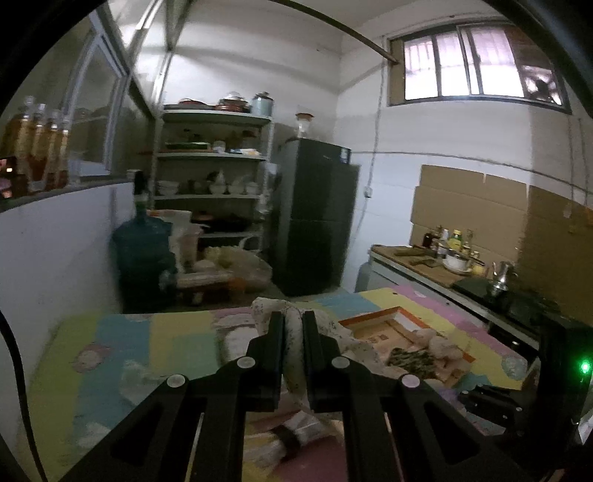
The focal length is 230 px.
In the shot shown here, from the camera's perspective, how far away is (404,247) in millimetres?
1420

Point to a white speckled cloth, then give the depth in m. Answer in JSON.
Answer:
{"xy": [293, 356], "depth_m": 0.100}

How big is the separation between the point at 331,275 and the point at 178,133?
211.2 centimetres

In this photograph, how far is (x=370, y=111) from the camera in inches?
73.44

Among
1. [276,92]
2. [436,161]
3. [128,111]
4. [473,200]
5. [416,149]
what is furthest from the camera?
[276,92]

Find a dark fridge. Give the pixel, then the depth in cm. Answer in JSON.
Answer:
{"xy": [315, 223], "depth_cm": 207.0}

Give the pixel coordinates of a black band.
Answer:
(293, 438)

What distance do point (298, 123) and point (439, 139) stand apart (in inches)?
54.10

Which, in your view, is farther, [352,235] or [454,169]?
[352,235]

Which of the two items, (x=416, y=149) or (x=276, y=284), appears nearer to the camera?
(x=416, y=149)

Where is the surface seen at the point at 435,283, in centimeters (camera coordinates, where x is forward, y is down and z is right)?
(93.1, 11.6, 67.5)

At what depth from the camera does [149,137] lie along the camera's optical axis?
4.961 feet

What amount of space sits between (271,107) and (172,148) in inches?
36.66

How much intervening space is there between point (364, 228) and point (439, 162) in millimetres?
1008

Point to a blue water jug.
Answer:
(143,256)

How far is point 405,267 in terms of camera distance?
1.102 m

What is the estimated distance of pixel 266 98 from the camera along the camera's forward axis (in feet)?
5.404

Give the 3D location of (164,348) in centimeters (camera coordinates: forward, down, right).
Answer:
(31.5, 15.1, -21.7)

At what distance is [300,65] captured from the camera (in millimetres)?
1949

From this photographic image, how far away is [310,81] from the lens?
207.2 centimetres

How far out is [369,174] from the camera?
203.0 cm
